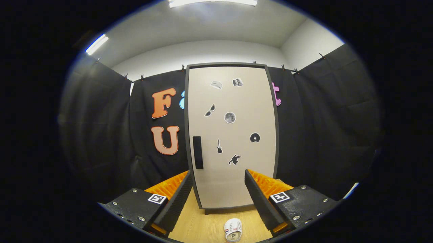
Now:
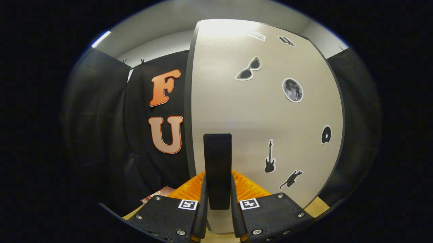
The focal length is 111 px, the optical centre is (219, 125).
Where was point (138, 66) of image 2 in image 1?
[138, 81]
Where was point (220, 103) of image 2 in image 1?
[199, 125]
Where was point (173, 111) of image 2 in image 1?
[171, 122]
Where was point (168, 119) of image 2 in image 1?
[168, 128]
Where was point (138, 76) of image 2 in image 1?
[139, 90]
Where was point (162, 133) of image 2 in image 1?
[162, 139]
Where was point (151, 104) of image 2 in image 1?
[153, 117]
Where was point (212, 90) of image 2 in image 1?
[196, 119]
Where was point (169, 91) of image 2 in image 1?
[167, 106]
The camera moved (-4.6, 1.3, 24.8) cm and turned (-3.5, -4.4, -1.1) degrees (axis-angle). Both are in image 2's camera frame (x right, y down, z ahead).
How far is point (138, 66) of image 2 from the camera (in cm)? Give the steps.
In image 1: (138, 81)
Lens distortion: too large to triangulate
Depth by eye ≈ 72.0 cm
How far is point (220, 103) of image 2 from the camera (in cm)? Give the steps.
In image 1: (199, 125)
Lens distortion: too large to triangulate
Depth by eye ≈ 17.6 cm
